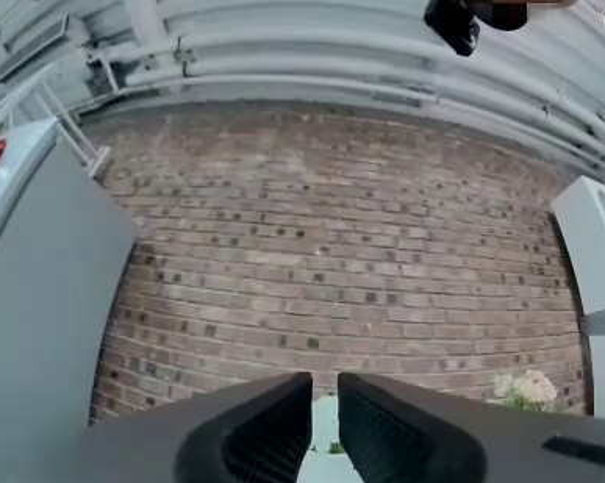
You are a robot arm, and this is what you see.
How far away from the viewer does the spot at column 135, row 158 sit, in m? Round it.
1.21 m
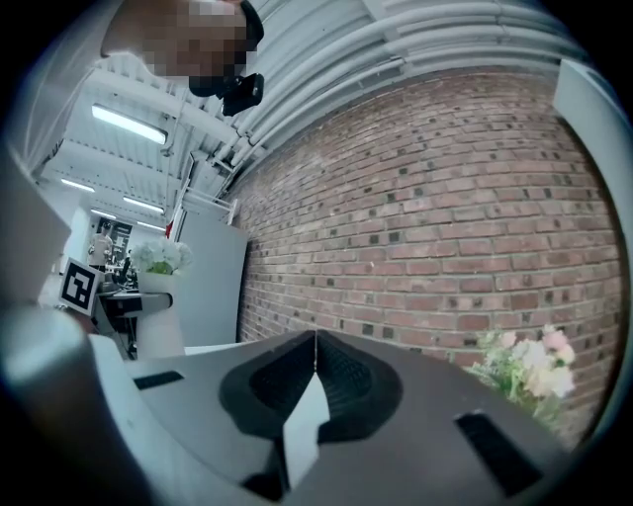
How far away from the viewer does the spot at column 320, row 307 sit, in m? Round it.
0.66 m
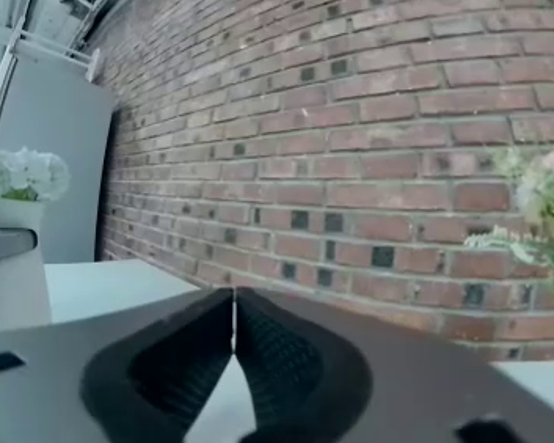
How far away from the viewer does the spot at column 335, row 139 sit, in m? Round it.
0.49 m
